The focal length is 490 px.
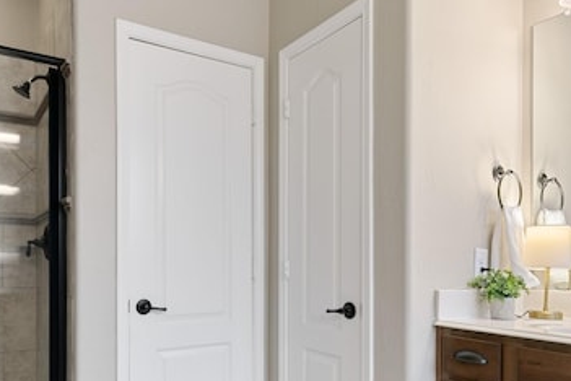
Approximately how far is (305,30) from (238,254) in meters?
1.14

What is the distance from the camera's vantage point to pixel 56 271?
2.11 meters

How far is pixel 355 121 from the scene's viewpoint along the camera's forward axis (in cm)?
212

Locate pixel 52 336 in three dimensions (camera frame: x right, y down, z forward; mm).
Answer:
(-1073, 670, 2093)

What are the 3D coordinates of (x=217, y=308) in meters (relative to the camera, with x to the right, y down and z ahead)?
(-0.34, 0.59, 2.35)

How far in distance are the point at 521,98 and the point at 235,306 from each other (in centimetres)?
164

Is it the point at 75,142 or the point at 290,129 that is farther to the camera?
the point at 290,129

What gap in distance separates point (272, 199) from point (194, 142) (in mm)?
502

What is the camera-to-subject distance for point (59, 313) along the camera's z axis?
210 centimetres

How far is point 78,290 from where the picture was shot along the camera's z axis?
1.95m

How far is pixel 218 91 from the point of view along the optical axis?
8.13 ft

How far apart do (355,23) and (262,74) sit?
63 centimetres

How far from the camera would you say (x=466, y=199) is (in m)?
2.05

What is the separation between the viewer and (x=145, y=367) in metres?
2.09

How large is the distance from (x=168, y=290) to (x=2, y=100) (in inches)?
51.0

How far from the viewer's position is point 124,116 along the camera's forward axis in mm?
2153

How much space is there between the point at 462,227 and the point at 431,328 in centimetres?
43

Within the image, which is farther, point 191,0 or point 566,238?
point 191,0

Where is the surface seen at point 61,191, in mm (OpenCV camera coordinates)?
(-1028, 6, 2148)

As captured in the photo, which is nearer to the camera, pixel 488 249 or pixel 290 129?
pixel 488 249

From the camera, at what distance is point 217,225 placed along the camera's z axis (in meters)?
2.40
